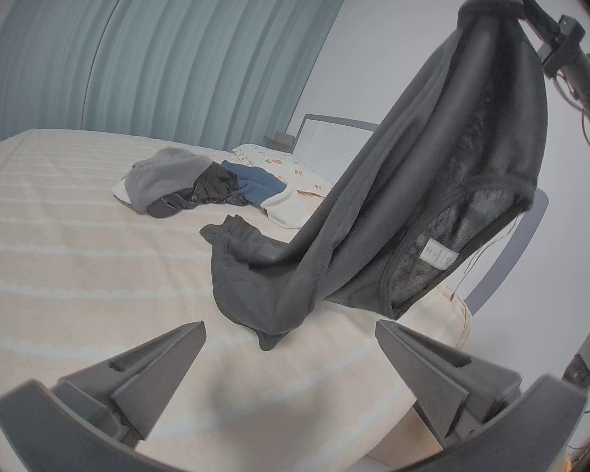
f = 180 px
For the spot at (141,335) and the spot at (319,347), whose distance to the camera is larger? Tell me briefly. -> The spot at (319,347).
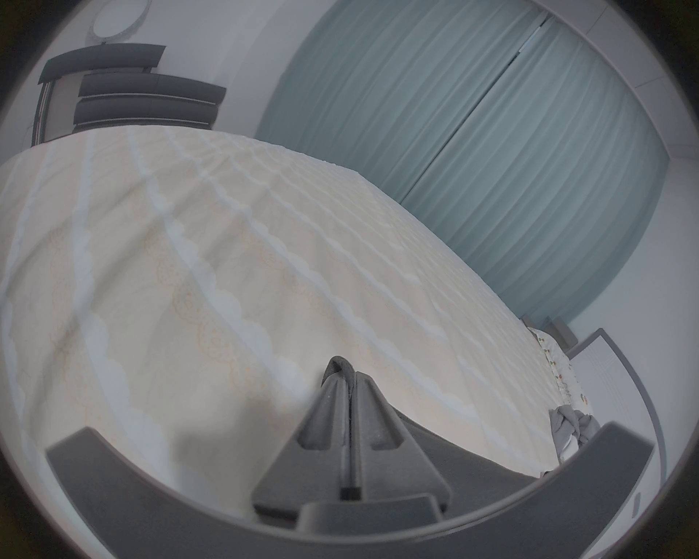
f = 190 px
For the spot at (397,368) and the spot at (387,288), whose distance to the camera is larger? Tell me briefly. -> The spot at (387,288).
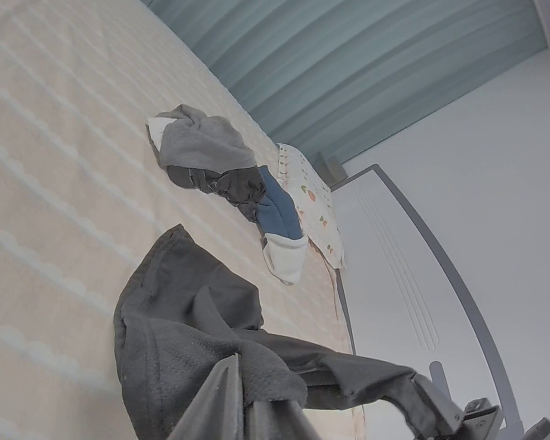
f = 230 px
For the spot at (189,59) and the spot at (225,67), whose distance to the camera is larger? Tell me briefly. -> The spot at (225,67).
